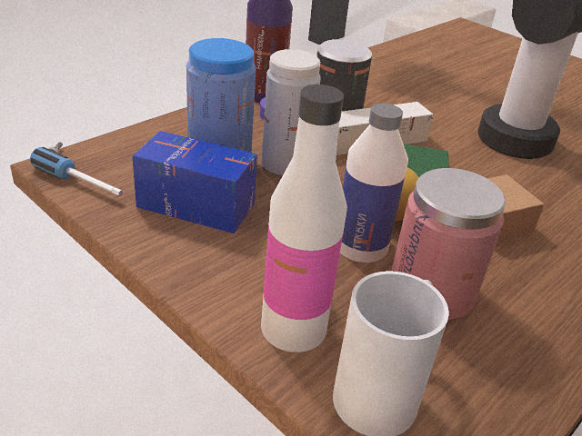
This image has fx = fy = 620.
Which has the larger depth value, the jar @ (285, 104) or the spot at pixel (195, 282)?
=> The jar @ (285, 104) is the farther one.
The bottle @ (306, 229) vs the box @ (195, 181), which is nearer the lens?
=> The bottle is nearer.
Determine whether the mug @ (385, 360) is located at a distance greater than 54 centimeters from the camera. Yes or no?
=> No
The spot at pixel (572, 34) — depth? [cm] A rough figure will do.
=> 78 centimeters, roughly.
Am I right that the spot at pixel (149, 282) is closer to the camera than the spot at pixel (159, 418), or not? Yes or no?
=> Yes
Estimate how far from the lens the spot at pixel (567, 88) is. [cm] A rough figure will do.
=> About 107 centimeters from the camera.
